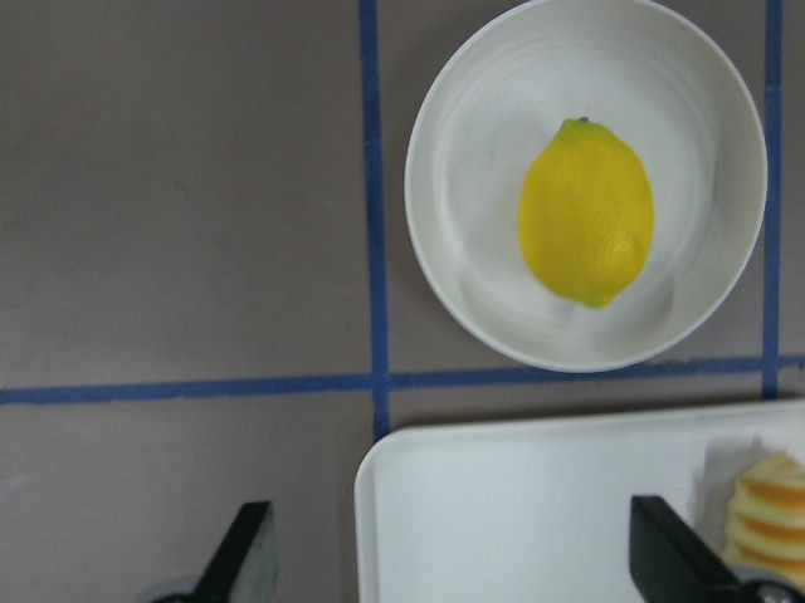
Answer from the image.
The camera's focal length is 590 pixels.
Is the lemon at (585, 220) under 0.03 m across? Return JSON.
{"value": false}
The off-white plate at (621, 63) needs to end up where the lemon at (585, 220) is; how far left/right, up/down and forward/back should it go by the camera's axes? Report lengths in m. Use signs: + is right and up and forward. Return JSON.
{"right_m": -0.035, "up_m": -0.094, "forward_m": -0.048}
